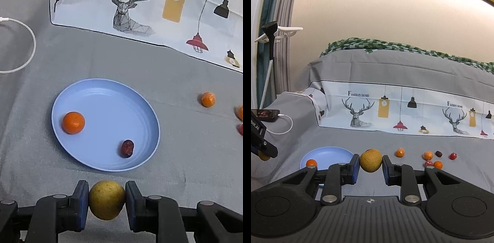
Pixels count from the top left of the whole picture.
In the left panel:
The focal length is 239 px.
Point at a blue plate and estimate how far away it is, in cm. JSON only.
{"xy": [138, 104], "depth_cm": 47.6}
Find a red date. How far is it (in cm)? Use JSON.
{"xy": [127, 148], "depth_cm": 41.2}
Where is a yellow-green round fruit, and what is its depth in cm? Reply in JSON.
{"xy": [107, 200], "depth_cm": 12.3}
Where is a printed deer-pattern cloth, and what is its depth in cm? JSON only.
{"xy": [179, 1], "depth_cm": 65.3}
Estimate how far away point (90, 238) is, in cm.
33.5
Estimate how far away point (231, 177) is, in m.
0.45
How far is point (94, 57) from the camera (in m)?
0.55
